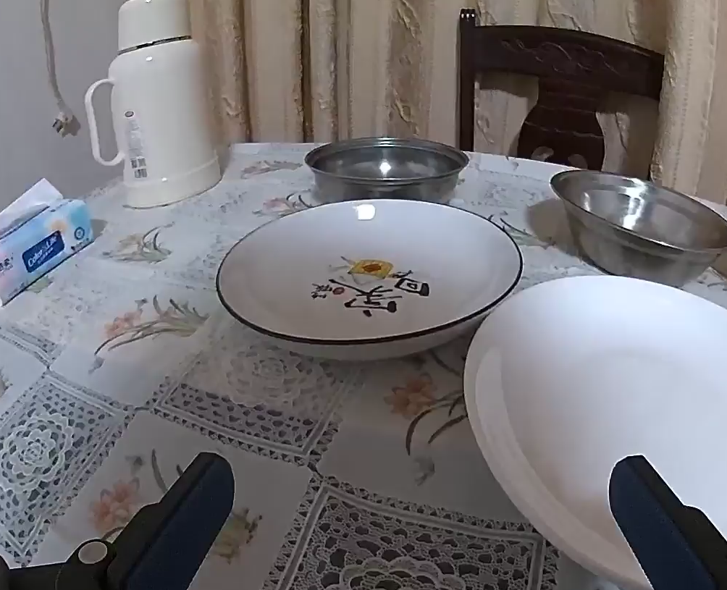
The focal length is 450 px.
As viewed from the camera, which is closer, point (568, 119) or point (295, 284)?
point (295, 284)

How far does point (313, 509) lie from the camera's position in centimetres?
15.9

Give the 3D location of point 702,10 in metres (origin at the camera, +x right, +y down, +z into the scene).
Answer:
(0.484, -0.449, 0.420)

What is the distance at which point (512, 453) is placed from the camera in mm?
149

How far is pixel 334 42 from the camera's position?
2.444 ft

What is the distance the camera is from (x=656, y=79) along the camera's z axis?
56.9cm

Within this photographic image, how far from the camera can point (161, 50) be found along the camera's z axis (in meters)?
0.39

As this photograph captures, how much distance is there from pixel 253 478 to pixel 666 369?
220mm

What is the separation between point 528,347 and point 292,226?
7.37 inches

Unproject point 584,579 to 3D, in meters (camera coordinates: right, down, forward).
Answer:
(0.077, 0.103, 0.122)

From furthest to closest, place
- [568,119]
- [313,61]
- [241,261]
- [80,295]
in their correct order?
[313,61], [568,119], [80,295], [241,261]

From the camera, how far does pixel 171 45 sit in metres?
0.40

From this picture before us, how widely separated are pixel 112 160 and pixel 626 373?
0.53 metres

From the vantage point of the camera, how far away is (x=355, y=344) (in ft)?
0.62

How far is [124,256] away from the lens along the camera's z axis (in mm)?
359

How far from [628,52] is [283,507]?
2.628ft

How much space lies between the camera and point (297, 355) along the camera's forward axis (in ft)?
0.79

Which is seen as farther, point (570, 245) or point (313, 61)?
point (313, 61)

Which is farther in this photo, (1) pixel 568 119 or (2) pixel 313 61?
(2) pixel 313 61

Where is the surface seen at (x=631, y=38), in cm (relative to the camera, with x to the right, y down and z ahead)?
(45.5, -47.4, 59.1)

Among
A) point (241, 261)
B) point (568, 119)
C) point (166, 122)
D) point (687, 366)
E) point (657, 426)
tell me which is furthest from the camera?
point (568, 119)

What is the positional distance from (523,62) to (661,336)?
0.64 metres

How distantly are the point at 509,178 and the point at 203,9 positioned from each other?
31.24 inches
